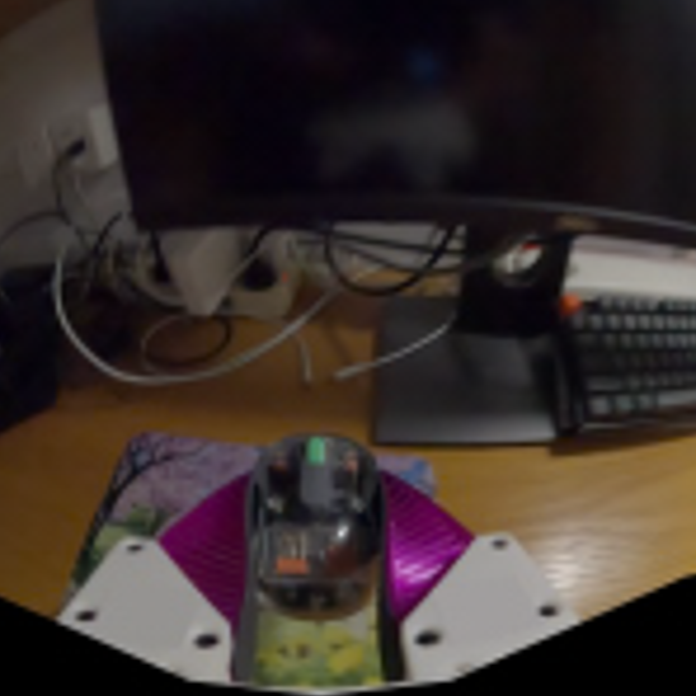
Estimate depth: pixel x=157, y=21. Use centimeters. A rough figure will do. It's about 15 cm away.
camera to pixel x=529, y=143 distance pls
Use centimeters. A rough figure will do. Approximately 19 cm.
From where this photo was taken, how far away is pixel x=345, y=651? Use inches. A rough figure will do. I'd say 8 in.
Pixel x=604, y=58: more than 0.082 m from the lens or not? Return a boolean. true
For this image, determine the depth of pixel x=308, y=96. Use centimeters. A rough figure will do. Depth: 18 cm.
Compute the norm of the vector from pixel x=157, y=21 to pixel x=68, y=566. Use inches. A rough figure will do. 15 in or so.
